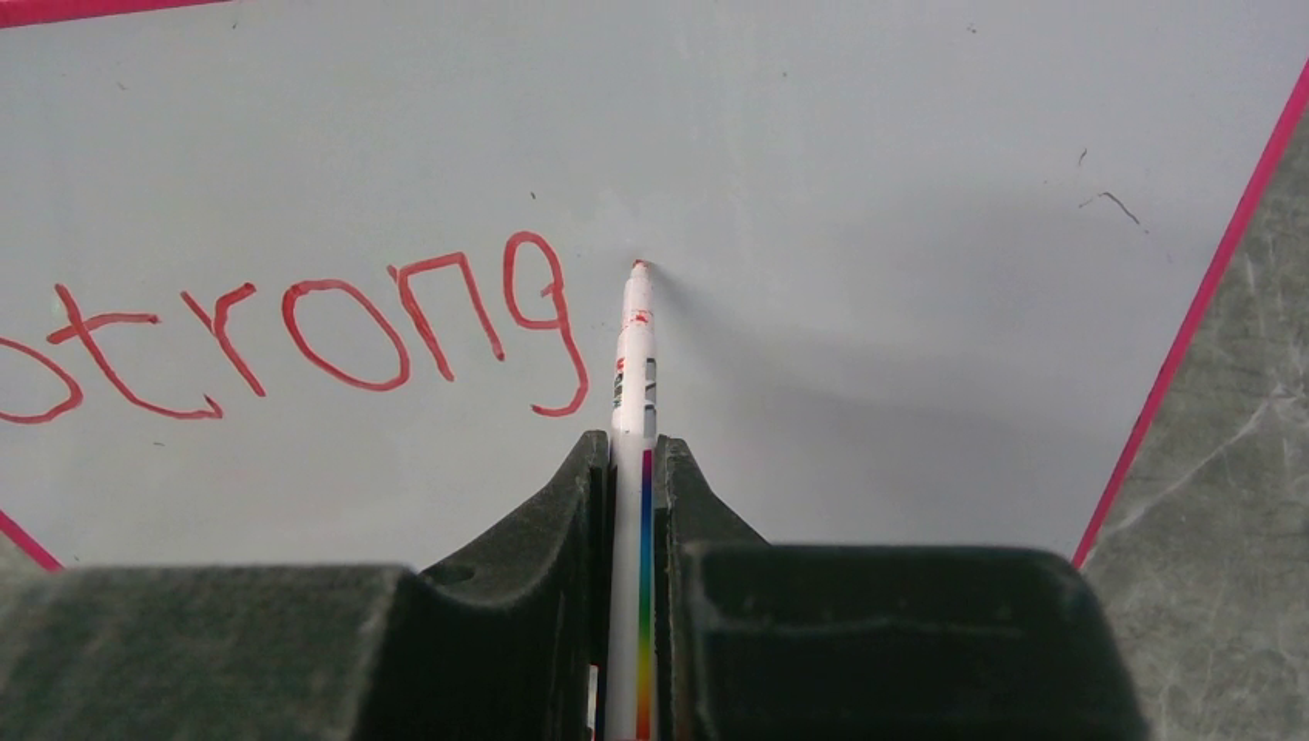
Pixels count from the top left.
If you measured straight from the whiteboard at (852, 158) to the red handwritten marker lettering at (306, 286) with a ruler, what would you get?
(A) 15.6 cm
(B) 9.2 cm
(A)
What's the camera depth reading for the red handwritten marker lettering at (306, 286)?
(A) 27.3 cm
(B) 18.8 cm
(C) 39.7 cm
(B)
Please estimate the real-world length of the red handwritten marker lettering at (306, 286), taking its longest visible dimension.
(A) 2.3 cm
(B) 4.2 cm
(B)
